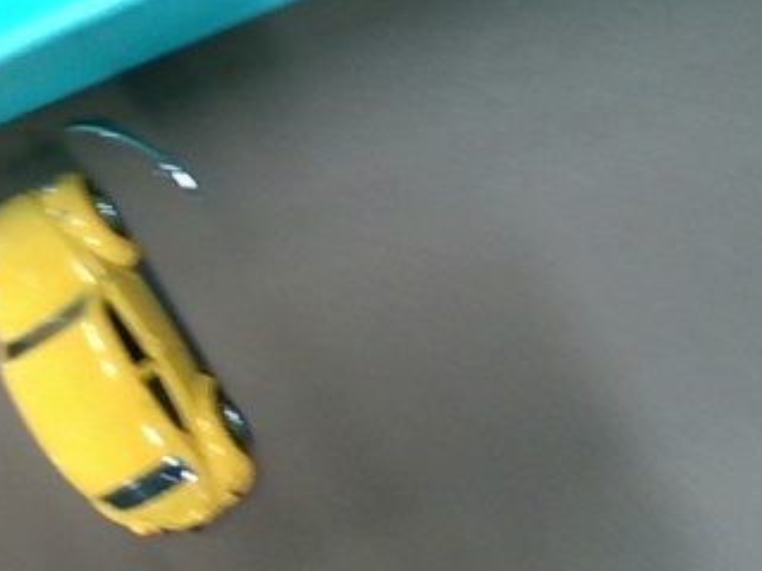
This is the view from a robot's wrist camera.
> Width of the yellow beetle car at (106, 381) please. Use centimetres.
~4.9 centimetres
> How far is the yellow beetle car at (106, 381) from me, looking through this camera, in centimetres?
~24.9 centimetres
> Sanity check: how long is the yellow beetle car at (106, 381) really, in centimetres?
~10.5 centimetres
